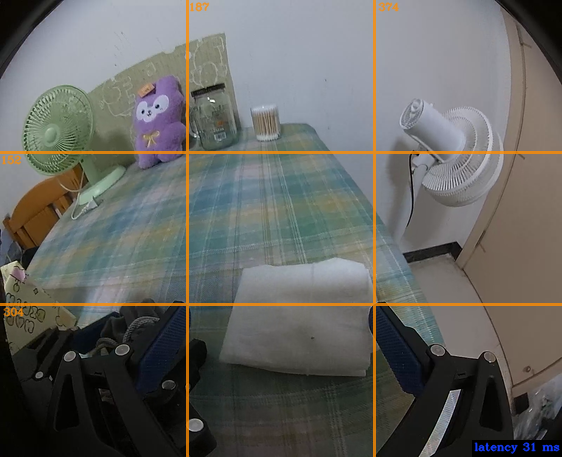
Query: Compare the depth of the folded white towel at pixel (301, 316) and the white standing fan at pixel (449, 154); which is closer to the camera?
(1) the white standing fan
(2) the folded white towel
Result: 2
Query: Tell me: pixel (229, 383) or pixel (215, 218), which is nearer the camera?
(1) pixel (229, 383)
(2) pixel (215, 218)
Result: 1
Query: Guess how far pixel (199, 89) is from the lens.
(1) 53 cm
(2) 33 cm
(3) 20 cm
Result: 2
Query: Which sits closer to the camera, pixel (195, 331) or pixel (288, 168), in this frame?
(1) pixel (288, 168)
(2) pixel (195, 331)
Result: 2
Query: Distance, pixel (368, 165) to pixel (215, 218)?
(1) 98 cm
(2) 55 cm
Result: 2
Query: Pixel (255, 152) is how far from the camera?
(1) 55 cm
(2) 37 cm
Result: 2
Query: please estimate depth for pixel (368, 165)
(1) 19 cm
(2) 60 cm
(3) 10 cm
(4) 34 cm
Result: 2
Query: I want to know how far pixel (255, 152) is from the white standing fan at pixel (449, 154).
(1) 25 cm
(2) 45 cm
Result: 2
